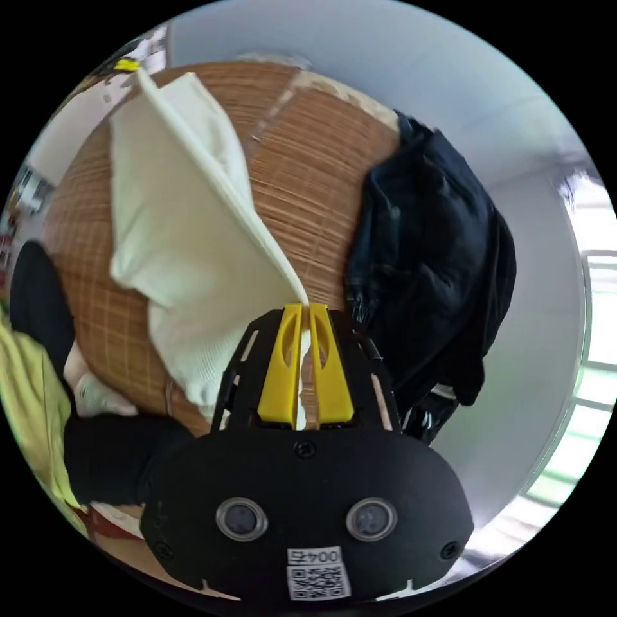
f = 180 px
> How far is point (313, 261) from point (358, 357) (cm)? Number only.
23.3
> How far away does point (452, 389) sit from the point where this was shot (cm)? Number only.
32.8
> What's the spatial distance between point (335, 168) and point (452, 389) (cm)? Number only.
55.3
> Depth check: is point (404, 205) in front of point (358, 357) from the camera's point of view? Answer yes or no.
No.
